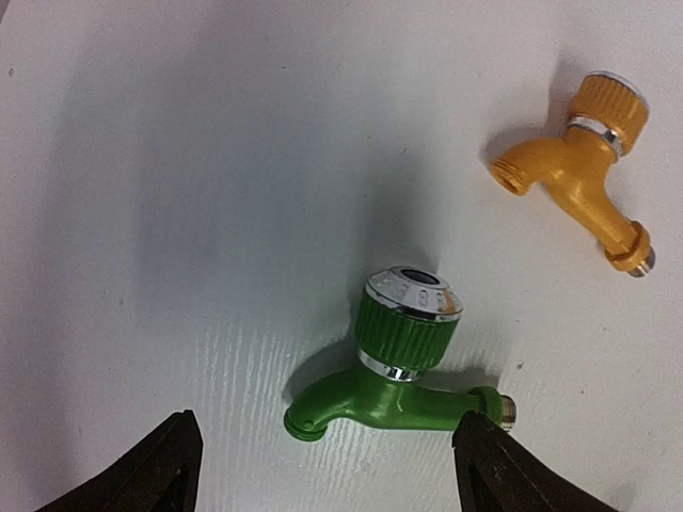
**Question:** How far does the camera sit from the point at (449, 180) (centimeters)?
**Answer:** 15.3 cm

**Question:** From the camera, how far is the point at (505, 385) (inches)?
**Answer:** 6.6 in

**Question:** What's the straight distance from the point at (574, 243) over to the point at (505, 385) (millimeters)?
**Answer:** 82 mm

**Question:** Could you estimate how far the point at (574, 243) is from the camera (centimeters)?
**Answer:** 16.0 cm

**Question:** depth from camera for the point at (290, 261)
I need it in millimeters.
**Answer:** 154 mm

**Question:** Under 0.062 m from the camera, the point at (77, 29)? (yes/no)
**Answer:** No

